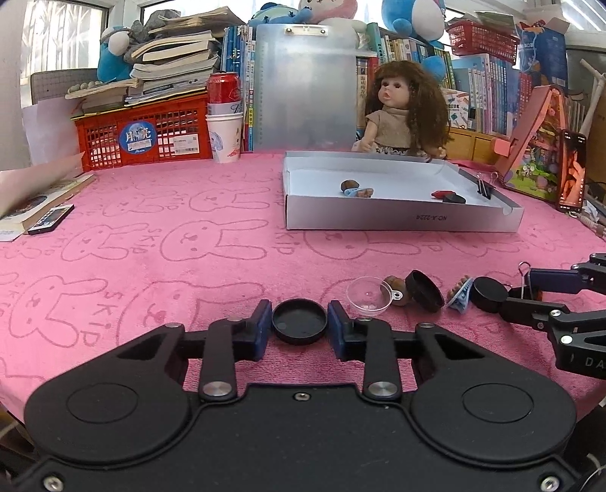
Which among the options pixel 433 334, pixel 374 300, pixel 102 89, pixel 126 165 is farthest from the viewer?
pixel 126 165

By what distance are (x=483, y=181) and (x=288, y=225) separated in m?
0.317

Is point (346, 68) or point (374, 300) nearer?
point (374, 300)

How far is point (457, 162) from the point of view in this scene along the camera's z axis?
60.7 centimetres

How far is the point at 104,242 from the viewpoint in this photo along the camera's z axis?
25.2 cm

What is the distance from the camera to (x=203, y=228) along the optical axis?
0.282m

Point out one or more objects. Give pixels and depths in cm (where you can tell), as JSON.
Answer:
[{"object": "round black cap", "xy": [299, 324], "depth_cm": 16.3}, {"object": "propped phone", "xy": [572, 170]}, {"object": "clear plastic dome", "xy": [369, 299]}, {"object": "red crate", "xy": [144, 133], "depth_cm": 55.0}, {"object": "grey box", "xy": [398, 220], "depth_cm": 27.7}, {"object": "can", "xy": [223, 89], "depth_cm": 46.2}]

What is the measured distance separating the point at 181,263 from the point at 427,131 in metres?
0.496

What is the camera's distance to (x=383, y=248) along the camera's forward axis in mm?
254

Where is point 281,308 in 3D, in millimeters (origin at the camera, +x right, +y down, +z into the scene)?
(-12, 42, 168)

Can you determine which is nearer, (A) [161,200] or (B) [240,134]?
(A) [161,200]

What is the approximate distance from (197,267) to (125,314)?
74 mm

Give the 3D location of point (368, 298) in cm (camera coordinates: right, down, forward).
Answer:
(4.8, 4.2, 19.4)

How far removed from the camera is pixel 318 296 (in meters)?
0.197

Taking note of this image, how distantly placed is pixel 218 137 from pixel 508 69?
31.63 inches

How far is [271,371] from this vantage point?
0.463ft

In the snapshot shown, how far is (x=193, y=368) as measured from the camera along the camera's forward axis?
0.133 metres

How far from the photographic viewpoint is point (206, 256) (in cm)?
23.6
